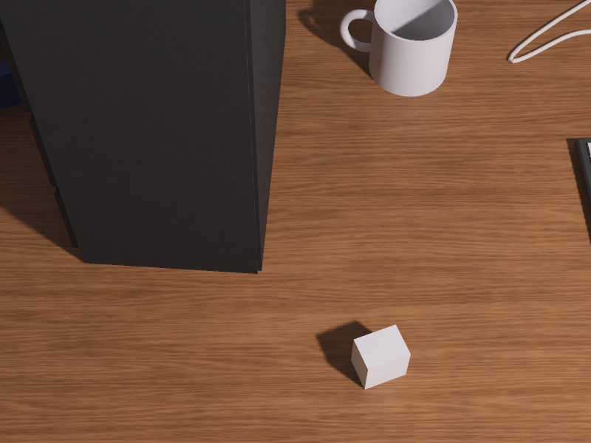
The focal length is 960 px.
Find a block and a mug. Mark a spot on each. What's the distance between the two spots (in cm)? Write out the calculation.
Block: at (380, 356), depth: about 83.4 cm
Mug: at (403, 56), depth: about 100.5 cm
Difference across the image: about 29.3 cm
Depth difference = 100.5 - 83.4 = 17.1 cm
Straight-line distance = sqrt(difference across the image^2 + depth difference^2) = sqrt(29.3^2 + 17.1^2) = 33.9 cm
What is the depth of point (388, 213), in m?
0.969
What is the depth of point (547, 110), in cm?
104.5
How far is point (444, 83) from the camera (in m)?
1.066
